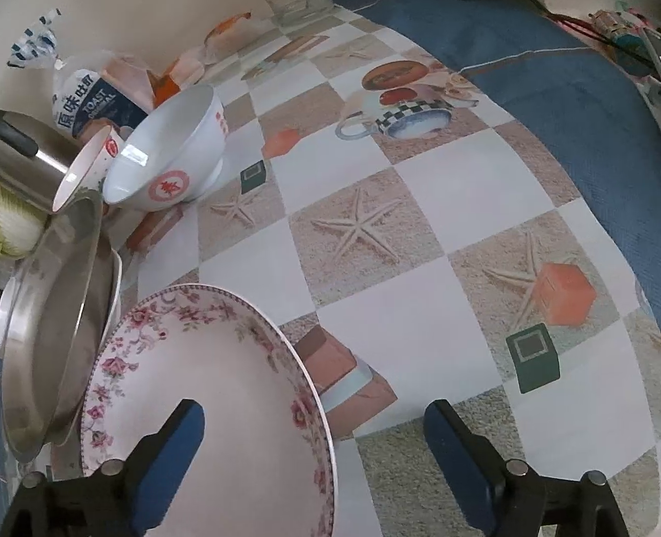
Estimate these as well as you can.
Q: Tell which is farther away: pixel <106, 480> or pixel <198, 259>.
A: Pixel <198, 259>.
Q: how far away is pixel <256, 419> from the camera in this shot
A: 13 cm.
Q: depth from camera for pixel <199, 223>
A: 21 cm.
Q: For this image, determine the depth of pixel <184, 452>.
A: 8 cm.
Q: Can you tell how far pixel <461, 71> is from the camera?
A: 19 cm.
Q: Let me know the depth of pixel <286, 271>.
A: 16 cm.
